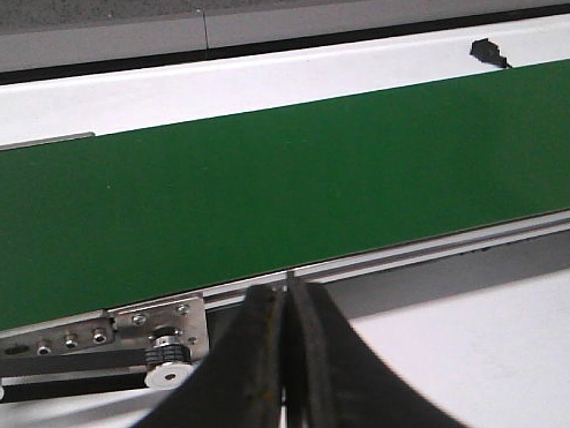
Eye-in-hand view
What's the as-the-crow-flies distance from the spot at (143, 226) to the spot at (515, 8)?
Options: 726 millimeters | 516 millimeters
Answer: 516 millimeters
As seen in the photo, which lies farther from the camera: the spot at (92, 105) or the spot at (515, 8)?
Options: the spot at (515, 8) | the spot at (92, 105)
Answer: the spot at (515, 8)
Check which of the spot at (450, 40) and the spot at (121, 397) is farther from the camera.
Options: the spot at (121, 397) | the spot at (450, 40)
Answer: the spot at (450, 40)
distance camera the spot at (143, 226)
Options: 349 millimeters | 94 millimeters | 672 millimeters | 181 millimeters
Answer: 349 millimeters
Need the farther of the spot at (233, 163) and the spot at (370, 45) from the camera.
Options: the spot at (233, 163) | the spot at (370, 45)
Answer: the spot at (370, 45)
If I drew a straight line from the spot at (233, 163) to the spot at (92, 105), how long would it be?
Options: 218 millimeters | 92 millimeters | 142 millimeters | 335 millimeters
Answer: 218 millimeters
